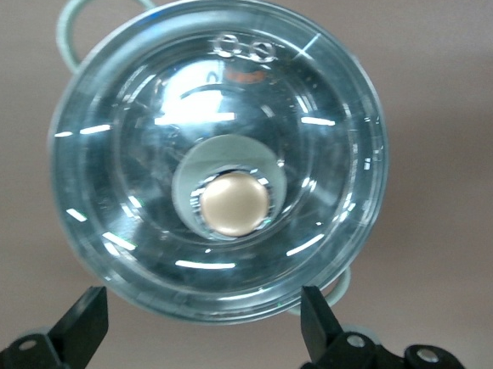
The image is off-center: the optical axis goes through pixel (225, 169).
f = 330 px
The camera defines the axes x right, y down, z forward. What's the position of the tan knob relative to it in centimetres?
(0.5, 1.8, 18.4)
Suppose the camera sits at the origin with axes x right, y down, z forward. Where, in centimetres, is the lid?
(-0.3, -1.5, 20.1)
